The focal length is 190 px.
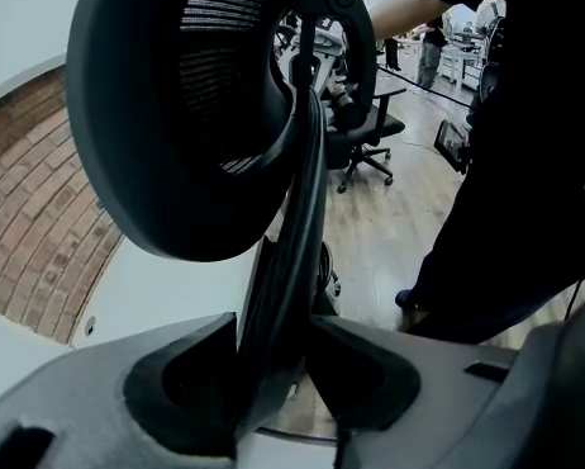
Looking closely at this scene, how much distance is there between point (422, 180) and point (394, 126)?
515mm

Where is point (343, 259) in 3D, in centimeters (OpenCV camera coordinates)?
(31.9, 15.5, 117.9)

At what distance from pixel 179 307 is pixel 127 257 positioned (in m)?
0.356

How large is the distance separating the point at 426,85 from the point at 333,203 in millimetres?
3055

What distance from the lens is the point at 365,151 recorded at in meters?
1.550

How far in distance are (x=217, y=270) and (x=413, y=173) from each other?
66.44 inches

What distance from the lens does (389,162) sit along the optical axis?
158.2 centimetres

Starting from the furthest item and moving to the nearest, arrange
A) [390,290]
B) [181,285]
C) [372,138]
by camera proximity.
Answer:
[372,138] > [390,290] > [181,285]

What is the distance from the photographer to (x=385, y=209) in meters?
1.316

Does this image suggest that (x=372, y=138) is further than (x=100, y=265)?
Yes

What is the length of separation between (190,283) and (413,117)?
2.813 meters

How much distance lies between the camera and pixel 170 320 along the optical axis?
0.397m

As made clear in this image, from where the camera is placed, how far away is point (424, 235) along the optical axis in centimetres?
113.4

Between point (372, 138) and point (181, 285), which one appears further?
point (372, 138)

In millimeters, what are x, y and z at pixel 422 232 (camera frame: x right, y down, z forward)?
(855, -1, 1150)

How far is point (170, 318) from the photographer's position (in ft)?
1.307

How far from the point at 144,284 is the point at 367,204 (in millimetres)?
1402

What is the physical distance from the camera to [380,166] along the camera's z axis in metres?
1.456

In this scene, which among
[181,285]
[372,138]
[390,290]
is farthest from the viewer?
[372,138]

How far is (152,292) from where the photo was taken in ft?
1.474

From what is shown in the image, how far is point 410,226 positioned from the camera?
1.197m

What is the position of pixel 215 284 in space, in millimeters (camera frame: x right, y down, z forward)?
(-184, 125, 437)
